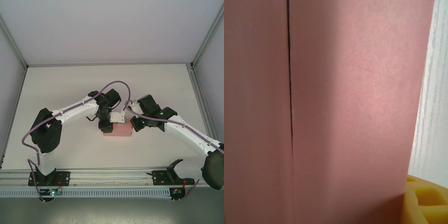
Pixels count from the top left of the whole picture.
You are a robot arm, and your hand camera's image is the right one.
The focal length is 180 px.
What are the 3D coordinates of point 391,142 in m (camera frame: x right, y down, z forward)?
(0.019, 0.010, 0.062)

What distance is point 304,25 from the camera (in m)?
0.051

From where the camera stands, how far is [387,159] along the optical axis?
0.063 metres

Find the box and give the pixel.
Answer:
[352, 116]

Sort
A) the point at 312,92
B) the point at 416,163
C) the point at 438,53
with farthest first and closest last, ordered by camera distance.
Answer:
the point at 416,163
the point at 438,53
the point at 312,92

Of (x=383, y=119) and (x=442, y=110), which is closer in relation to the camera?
(x=383, y=119)

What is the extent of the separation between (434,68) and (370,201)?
5.25 inches

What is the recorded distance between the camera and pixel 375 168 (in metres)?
0.063

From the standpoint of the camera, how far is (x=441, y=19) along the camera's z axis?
144 mm

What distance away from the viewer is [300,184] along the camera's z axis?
6.2 centimetres

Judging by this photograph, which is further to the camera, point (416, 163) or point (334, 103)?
point (416, 163)

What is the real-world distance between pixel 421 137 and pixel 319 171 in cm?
13.4

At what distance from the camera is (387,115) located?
0.195ft

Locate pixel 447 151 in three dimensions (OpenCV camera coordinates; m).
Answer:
(0.107, 0.038, 0.169)

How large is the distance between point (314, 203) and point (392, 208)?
27mm

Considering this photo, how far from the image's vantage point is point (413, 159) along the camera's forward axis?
169 millimetres

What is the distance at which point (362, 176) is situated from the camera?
6.3 cm
